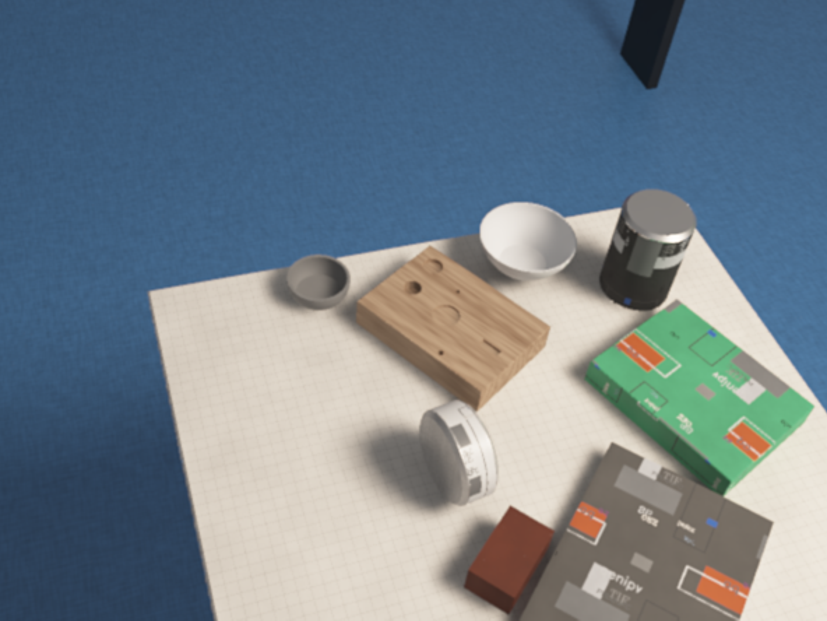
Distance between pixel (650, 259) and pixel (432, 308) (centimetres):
21.8
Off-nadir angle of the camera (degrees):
41
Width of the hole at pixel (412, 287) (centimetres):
1.8
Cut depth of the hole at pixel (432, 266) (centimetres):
0.5
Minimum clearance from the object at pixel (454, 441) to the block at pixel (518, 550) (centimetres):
1.7
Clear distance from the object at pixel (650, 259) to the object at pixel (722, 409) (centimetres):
1.4
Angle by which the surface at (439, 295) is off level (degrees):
0
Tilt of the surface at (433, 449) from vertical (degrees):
0
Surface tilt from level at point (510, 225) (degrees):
55
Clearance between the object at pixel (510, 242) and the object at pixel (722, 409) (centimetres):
9.6
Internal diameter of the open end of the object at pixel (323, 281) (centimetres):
5.7
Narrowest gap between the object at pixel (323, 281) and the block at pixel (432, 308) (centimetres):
2.1
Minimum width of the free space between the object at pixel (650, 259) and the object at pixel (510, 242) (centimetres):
3.2
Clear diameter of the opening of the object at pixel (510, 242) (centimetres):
9.8
